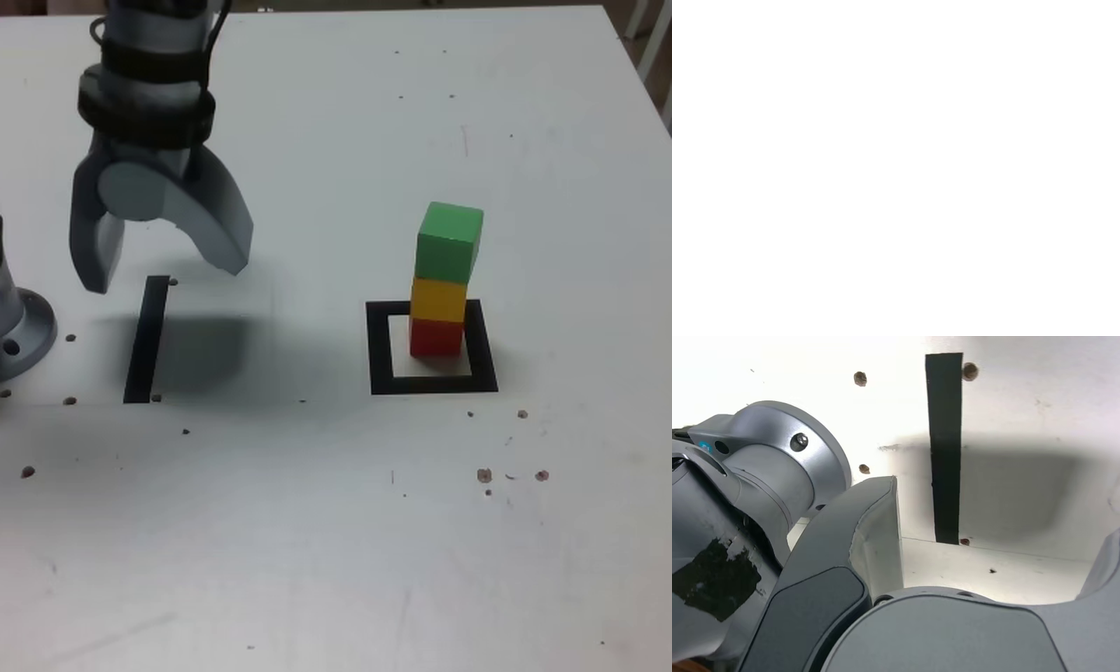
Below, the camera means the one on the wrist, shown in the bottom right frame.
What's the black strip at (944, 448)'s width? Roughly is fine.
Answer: 2 cm.
